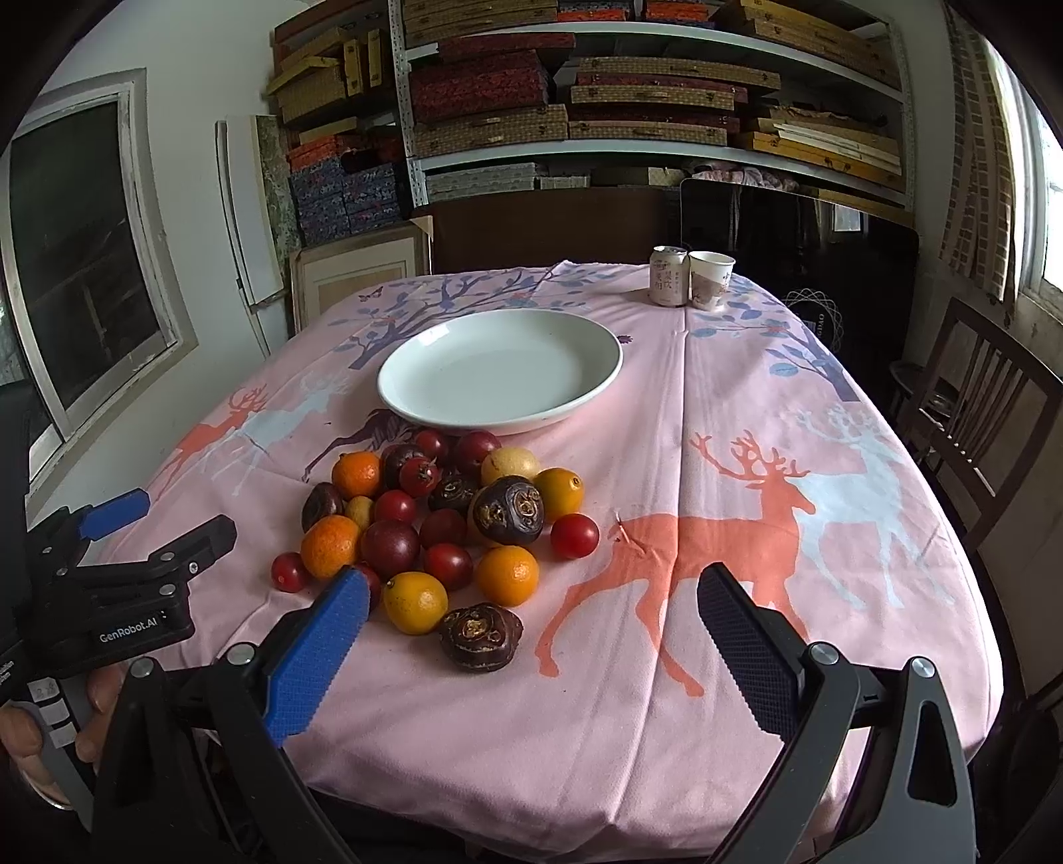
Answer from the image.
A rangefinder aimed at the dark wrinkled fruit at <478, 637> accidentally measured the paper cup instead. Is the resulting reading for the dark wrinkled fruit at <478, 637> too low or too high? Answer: too high
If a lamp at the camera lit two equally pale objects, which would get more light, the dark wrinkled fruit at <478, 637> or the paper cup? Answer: the dark wrinkled fruit
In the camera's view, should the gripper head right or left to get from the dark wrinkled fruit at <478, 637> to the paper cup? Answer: right
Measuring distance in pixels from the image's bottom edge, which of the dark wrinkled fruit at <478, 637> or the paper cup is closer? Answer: the dark wrinkled fruit
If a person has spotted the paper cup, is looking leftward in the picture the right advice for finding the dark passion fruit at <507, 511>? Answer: yes
